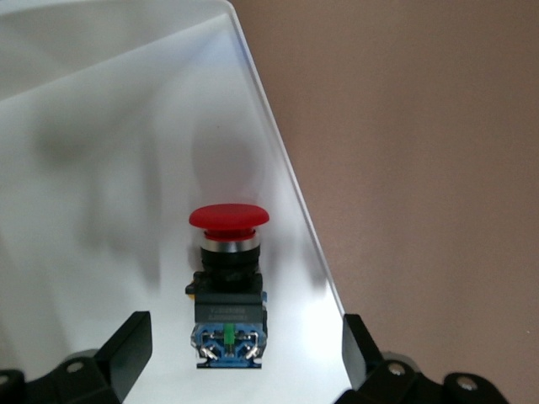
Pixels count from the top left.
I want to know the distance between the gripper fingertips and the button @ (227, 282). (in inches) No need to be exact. 1
